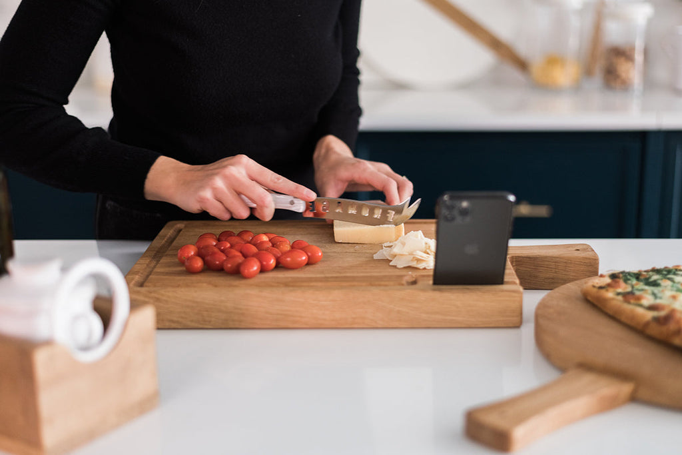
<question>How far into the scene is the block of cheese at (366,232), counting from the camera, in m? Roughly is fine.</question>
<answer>1.39 metres</answer>
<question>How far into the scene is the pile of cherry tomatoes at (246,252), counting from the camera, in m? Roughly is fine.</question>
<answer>1.30 metres</answer>
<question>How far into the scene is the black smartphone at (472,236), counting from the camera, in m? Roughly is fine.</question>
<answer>1.20 metres</answer>
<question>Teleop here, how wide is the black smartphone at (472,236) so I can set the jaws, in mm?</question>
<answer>77 millimetres</answer>
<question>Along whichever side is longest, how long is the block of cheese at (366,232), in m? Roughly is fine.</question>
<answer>0.09 metres</answer>
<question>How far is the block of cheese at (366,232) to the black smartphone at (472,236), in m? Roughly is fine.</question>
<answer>0.22 metres</answer>
